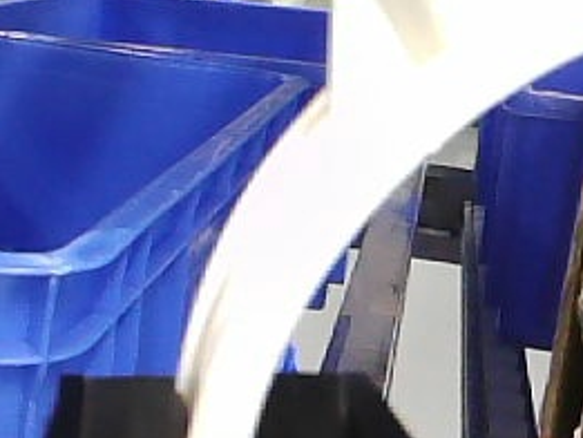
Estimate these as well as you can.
Q: Report the point-to-point distance between pixel (12, 385) and the white curved PVC pipe at (392, 103). Round it.
A: 23 cm
Q: Report the point-to-point distance between pixel (190, 77) and pixel (7, 287). Round it.
A: 40 cm
Q: Report the point-to-point distance between pixel (541, 108) and pixel (387, 16). Round it.
A: 61 cm
Q: Report the point-to-point distance between pixel (157, 94) and pixel (347, 70). Round it.
A: 58 cm
Q: What's the z-distance of the white curved PVC pipe at (392, 103) from the camera? Round it.
A: 10 cm
